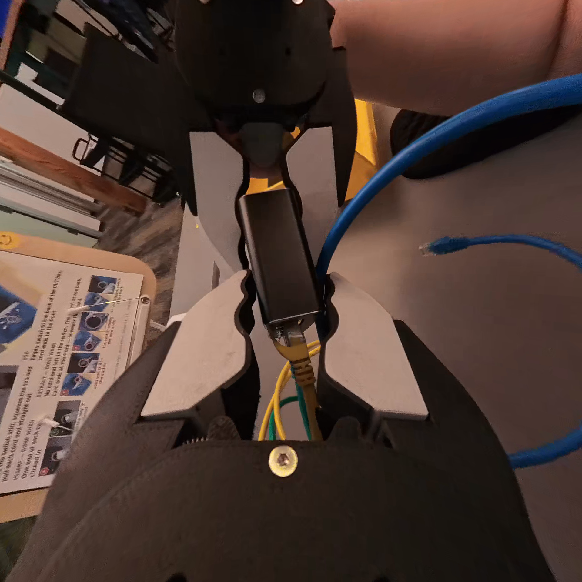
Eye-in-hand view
Q: Say which is more distant from the camera: point 248,404 or point 12,475.
A: point 248,404
B: point 12,475
A: B: point 12,475
Q: In this picture, how far from the camera is point 343,339?
A: 49 mm
B: 29 mm
C: 84 mm
A: C: 84 mm
Q: How far back from the lens is point 185,72?
A: 111 mm
B: 11 mm
C: 52 mm
D: 24 mm
A: A: 111 mm
Q: farther from camera: point 495,268 or point 152,143?
A: point 152,143
B: point 495,268
A: A: point 152,143
Q: Find out if point 306,211 is farther than 240 mm from the camera
A: Yes
B: No
A: B: No
